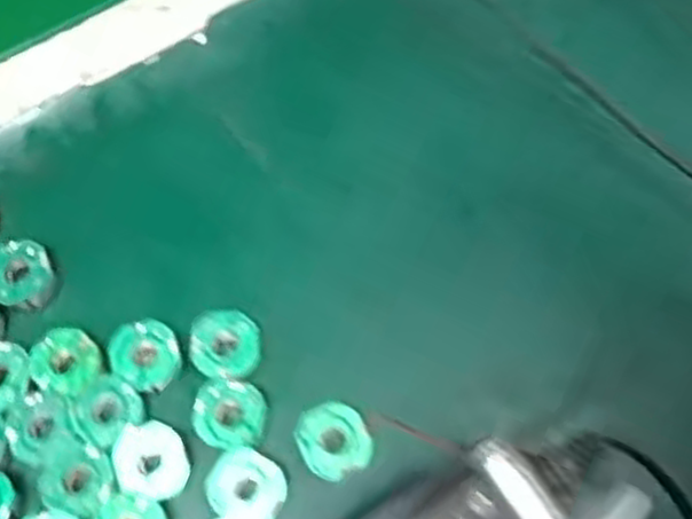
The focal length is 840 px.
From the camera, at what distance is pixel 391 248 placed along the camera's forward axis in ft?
1.42

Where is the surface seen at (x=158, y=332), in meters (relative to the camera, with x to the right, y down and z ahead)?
(-0.088, 0.034, 0.389)

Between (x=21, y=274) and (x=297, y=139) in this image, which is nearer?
(x=21, y=274)

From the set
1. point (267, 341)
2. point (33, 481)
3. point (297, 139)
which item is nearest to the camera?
point (33, 481)

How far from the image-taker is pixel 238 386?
380 mm

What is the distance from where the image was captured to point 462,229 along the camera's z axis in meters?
0.44

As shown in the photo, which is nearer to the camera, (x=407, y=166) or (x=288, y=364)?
(x=288, y=364)

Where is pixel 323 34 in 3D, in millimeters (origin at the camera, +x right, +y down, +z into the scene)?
(-13, -126, 468)

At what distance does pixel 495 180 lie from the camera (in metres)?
0.45

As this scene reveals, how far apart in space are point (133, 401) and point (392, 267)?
143mm

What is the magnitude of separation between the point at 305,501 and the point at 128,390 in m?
0.09

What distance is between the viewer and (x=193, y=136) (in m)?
0.44

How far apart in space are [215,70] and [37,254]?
14.0 centimetres

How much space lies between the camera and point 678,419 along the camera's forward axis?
402 mm

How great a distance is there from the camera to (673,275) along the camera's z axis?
1.412 ft

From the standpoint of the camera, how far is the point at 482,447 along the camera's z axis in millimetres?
275

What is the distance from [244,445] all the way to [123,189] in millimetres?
148

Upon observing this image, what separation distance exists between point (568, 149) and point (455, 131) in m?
0.06

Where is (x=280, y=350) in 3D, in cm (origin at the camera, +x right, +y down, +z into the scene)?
(-3.2, 4.3, 40.2)

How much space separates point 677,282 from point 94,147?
30.5 centimetres

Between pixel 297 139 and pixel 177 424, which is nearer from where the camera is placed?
pixel 177 424

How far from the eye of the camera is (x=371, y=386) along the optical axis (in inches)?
15.81

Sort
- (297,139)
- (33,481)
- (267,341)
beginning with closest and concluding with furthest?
(33,481) < (267,341) < (297,139)
